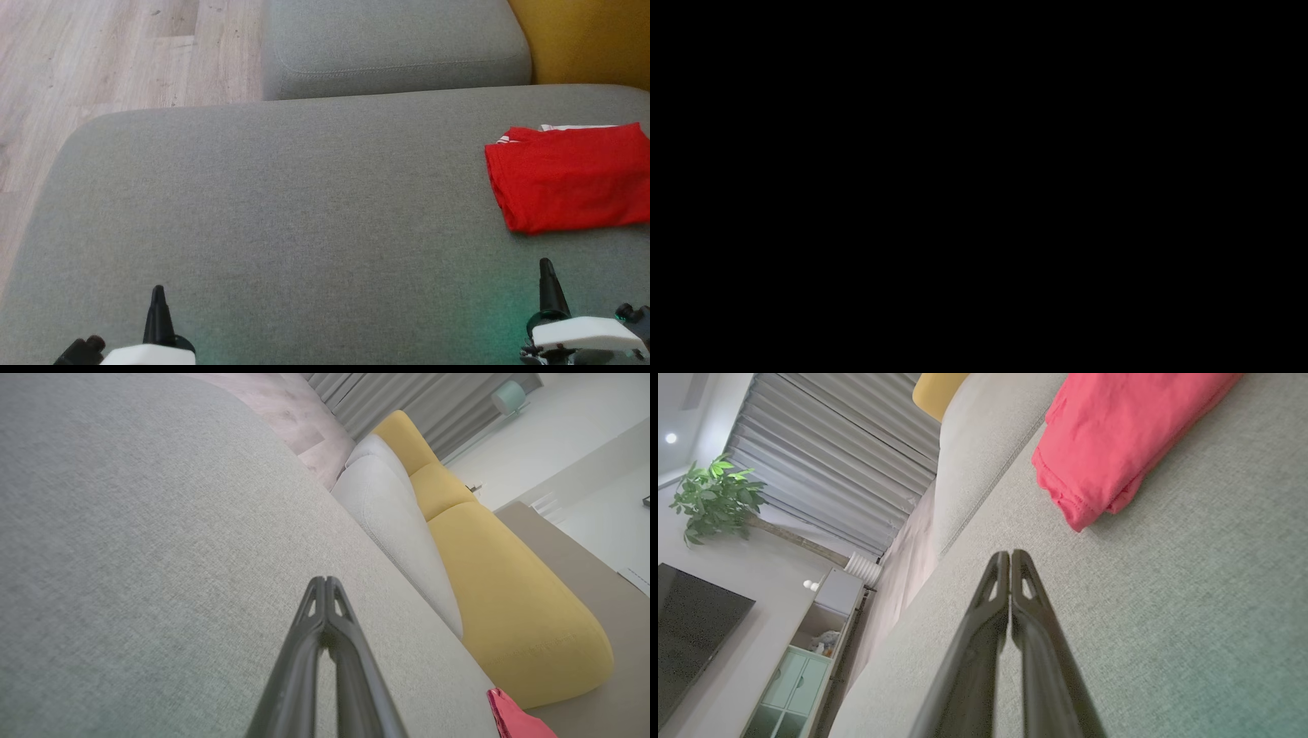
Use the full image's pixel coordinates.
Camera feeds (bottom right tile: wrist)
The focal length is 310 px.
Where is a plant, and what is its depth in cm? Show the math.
Position in the image: (717, 495)
Endpoints: (712, 461), (722, 534)
Size in the image = sqrt((722 - 712)^2 + (534 - 461)^2) = 74 px
True size: about 68.3 cm
Depth = focal length * true size / size in the image = 310 * 68.3 / 74 = 286.1 cm
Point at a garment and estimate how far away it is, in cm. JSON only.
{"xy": [1145, 391], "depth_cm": 19.2}
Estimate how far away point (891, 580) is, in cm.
286.4
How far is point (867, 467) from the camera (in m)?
3.628
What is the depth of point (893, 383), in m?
3.287
